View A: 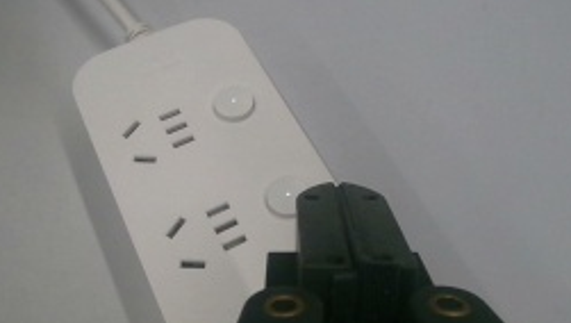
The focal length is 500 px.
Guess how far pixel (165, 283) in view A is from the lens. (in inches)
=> 5.8 inches
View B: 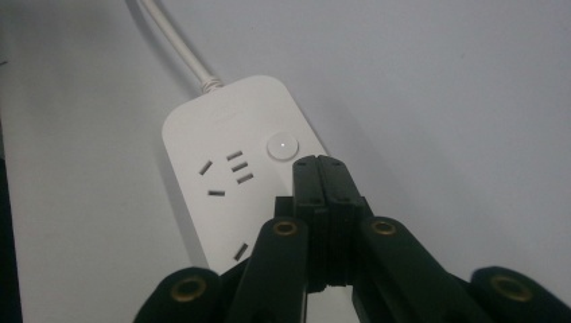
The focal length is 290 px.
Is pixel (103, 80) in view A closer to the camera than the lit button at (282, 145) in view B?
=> no
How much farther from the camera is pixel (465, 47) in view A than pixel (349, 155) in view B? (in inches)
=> 2.6 inches
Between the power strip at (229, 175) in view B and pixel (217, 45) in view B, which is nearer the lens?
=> the power strip at (229, 175) in view B
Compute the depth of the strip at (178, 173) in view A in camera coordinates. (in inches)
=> 6.5 inches
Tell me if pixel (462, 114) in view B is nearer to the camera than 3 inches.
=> no
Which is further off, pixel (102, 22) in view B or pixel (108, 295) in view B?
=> pixel (102, 22) in view B
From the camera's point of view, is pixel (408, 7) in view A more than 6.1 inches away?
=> yes
